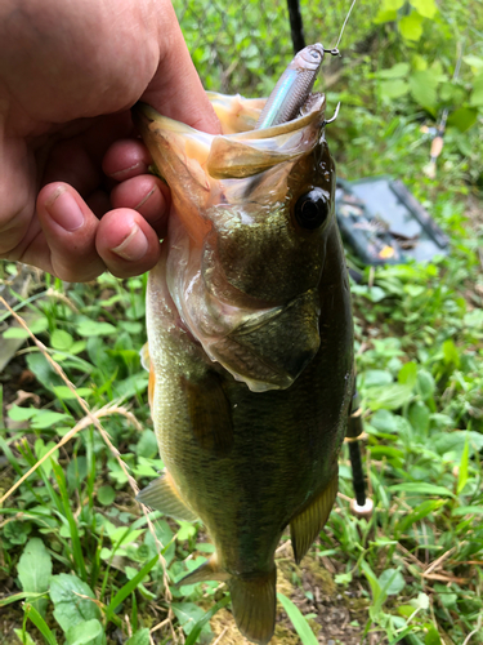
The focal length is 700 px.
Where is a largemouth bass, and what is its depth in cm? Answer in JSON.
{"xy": [246, 342], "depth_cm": 32.1}
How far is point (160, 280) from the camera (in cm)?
34.2
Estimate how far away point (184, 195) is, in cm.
31.3
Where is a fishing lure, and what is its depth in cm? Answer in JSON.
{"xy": [294, 87], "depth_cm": 30.1}
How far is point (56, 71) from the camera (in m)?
0.31
